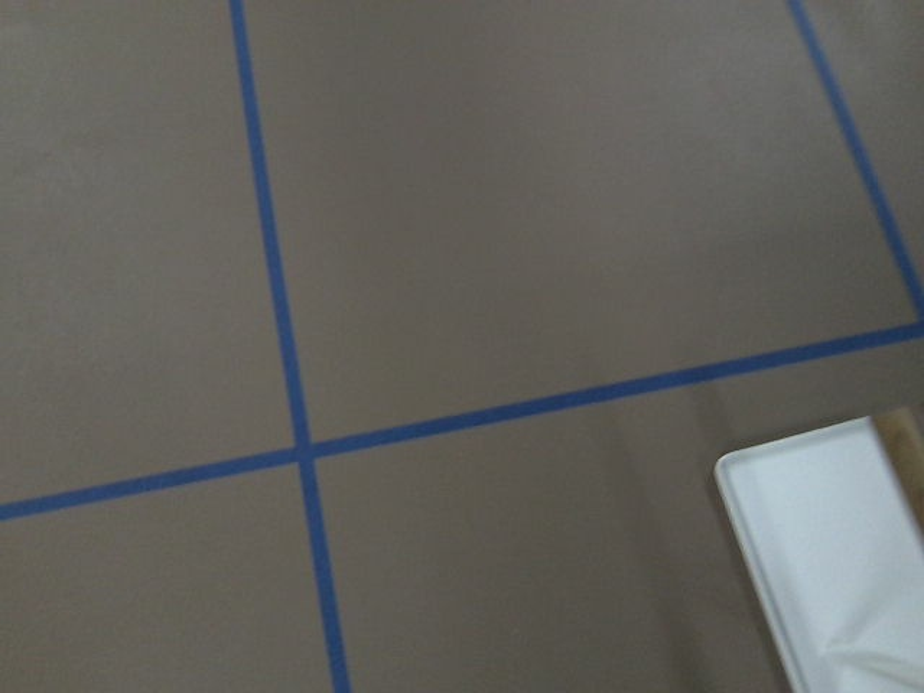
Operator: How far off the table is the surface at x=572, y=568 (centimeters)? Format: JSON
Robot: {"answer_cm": 0.0}
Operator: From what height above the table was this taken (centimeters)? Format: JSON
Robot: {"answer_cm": 41.3}
